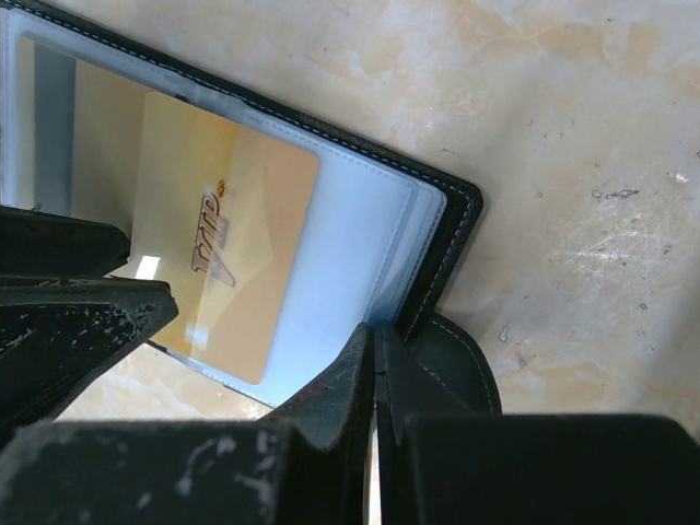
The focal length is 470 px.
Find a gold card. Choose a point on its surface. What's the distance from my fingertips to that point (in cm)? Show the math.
Where the fingertips would meet: pixel (378, 331), depth ≈ 14.9 cm
Gold card: pixel (224, 185), depth ≈ 14.3 cm
Ahead = object depth - fingertip depth = 14.3 - 14.9 = -0.6 cm
Right of the fingertips ≈ -4.6 cm
Down from the fingertips ≈ -4.5 cm
Distance = √(ahead² + right² + down²) = √((-0.6)² + (-4.6)² + (-4.5)²) = 6.5 cm
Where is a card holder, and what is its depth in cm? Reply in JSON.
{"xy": [427, 219], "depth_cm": 13.5}
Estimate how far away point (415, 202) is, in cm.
13.4
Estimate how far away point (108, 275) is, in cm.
16.0
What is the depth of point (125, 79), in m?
0.141
